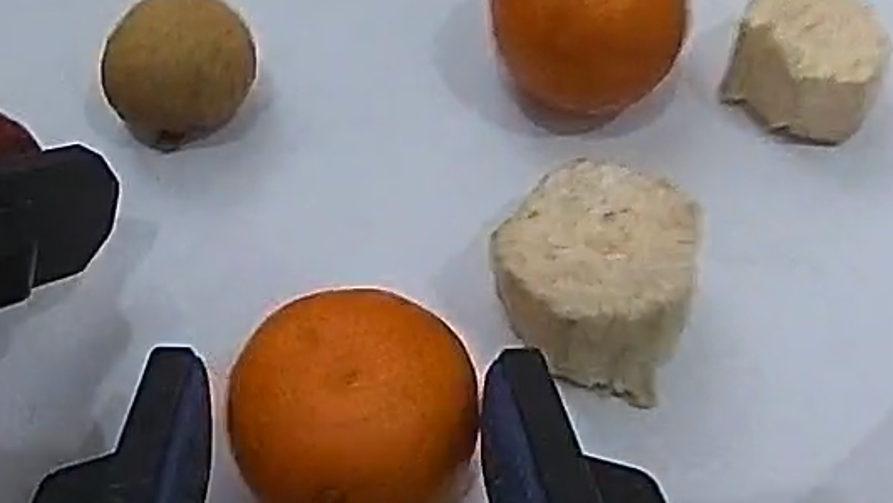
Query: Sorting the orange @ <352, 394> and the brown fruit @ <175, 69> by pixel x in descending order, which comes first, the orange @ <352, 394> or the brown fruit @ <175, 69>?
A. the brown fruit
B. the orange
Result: B
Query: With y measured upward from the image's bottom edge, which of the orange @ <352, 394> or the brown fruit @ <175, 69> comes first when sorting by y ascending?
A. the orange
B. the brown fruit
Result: A
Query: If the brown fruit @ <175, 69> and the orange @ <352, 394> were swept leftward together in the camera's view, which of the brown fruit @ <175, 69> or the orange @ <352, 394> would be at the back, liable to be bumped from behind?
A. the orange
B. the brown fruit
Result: A
